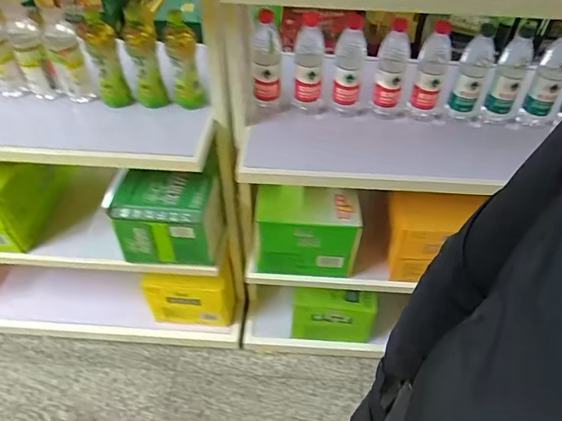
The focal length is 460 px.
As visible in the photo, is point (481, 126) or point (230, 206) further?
point (230, 206)

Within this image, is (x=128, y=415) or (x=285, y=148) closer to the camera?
(x=285, y=148)

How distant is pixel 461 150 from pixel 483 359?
3.188 feet

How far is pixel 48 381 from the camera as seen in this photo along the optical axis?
1477 mm

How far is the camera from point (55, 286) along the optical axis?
1615 millimetres

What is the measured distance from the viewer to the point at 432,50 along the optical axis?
949mm

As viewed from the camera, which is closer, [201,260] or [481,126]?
[481,126]

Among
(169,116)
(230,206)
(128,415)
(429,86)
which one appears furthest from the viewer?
(128,415)

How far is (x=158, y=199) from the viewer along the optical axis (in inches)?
43.08

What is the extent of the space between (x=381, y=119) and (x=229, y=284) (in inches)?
26.56

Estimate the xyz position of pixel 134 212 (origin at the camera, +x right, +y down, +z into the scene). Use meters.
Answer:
(-0.338, 0.003, 1.077)

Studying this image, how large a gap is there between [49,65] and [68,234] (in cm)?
45.2

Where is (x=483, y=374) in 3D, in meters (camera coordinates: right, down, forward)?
(0.102, 0.082, 0.228)

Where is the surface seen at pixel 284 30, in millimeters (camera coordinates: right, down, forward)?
(16, -793, 1964)

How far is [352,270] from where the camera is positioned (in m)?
1.177

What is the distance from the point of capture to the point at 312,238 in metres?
1.086

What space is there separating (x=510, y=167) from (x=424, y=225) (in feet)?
0.980

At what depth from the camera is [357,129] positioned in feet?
3.545

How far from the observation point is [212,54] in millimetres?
951

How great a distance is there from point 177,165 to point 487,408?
2.680ft

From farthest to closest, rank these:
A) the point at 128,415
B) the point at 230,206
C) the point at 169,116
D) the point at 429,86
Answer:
the point at 128,415, the point at 230,206, the point at 169,116, the point at 429,86

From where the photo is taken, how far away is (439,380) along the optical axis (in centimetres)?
27.2

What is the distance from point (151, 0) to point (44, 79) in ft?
3.673
